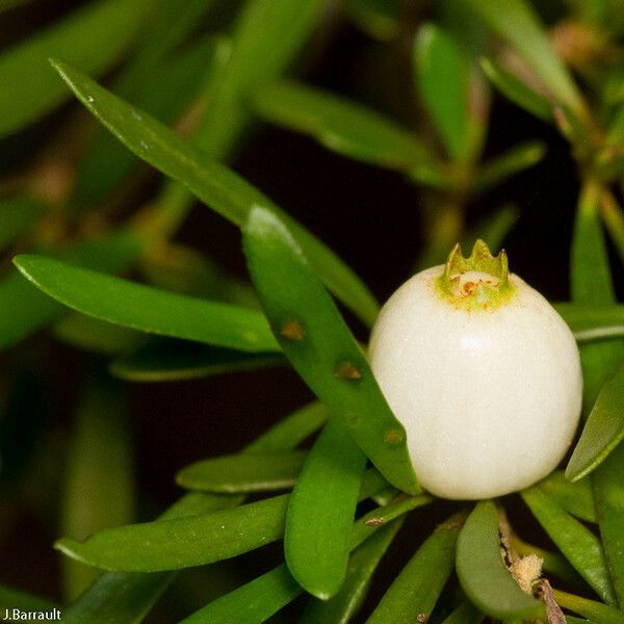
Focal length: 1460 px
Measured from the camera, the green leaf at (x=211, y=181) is 6 cm away.
